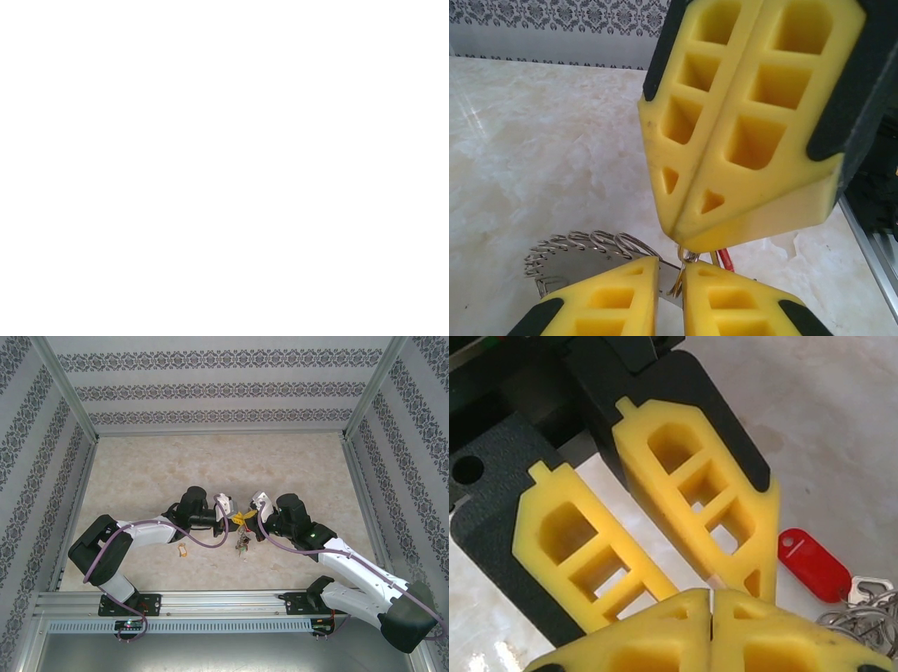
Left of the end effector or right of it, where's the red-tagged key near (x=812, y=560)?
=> Right.
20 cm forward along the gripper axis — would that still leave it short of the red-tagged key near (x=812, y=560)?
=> No.
